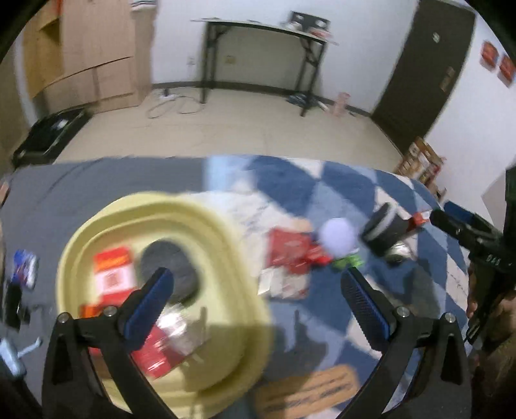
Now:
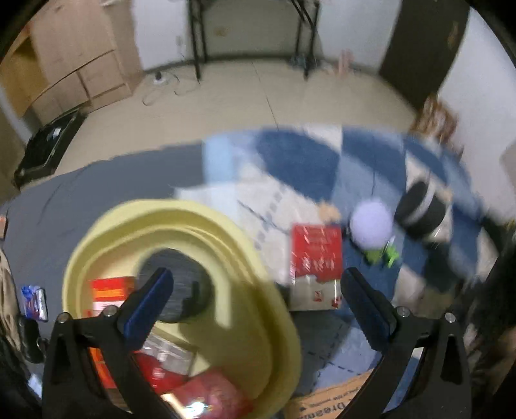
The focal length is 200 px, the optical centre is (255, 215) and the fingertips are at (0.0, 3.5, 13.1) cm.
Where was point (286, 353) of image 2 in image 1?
[259, 337]
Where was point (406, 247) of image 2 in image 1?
[370, 260]
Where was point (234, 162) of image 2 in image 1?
[229, 177]
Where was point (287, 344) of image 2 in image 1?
[260, 329]
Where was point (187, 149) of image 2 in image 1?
[189, 161]
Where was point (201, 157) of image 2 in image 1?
[201, 169]
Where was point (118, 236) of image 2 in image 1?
[122, 220]
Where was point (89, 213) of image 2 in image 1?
[95, 199]
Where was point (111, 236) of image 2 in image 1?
[115, 220]
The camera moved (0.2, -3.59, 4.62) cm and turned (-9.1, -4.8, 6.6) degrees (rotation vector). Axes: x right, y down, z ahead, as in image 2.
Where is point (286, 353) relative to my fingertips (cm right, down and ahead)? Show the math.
In image 1: (259, 337)
Lens distortion: too large to triangulate
Depth by eye ≈ 14.3 cm
Right of the camera ≈ 2.7 cm
Down from the camera ≈ 12.1 cm
Offset = (right, down, depth) - fingertips = (2.7, 12.1, 14.3) - (0.0, 3.5, 13.1) = (2.7, 8.6, 1.2) cm
Between the fingers? no
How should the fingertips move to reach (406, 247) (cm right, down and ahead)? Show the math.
In image 1: (370, 260)
Lens distortion: large, but it has little effect on this depth
Corrected for the turn = (370, 260) rotated by (9.1, 4.8, -6.6) degrees = (394, 214)
Shift in y = 214 - 247 = -33 px
Pixels from centre = 214 - 215 = -1 px
Depth = (focal length × move down - pixels from centre × move ahead) / shift = (200 × (-3.59) - (-1) × 4.62) / (-33) = (-718 - (-4.62)) / (-33) = -713.38 / (-33) = 21.6 cm
Right of the camera ≈ 21.1 cm
Down from the camera ≈ 4.5 cm
Offset = (right, down, depth) - fingertips = (21.1, 4.5, 21.6) - (0.0, 3.5, 13.1) = (21.1, 1.0, 8.5) cm
Between the fingers? no
